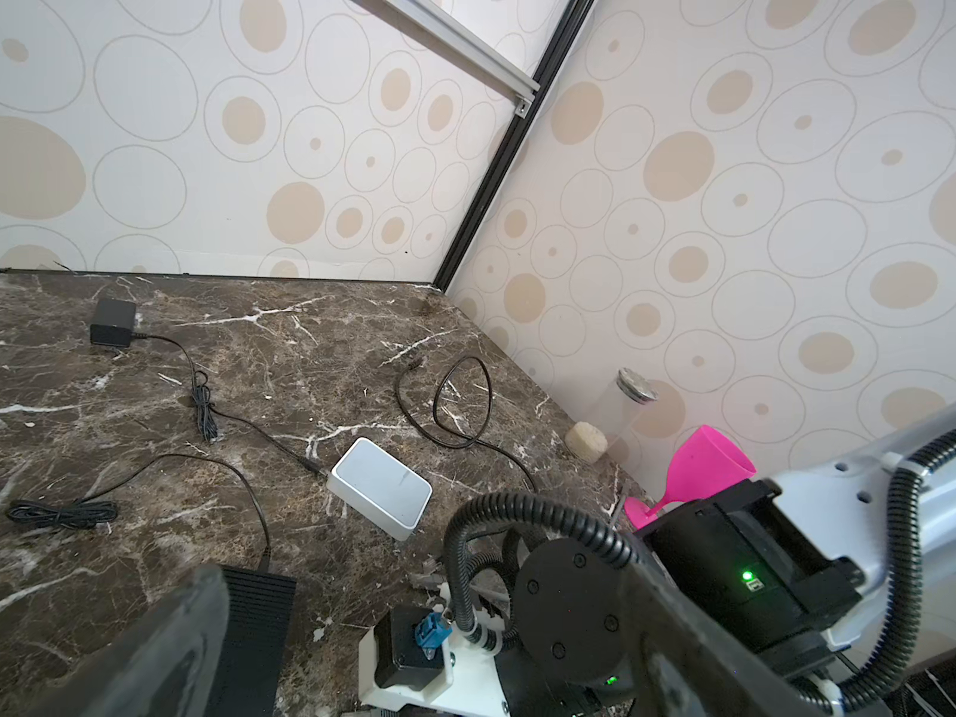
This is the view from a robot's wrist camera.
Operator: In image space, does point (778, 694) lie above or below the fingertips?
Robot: Below
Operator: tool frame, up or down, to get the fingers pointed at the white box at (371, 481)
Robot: Down
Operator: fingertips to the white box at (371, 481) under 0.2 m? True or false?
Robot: False
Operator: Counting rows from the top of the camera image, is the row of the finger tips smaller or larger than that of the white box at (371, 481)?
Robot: Larger
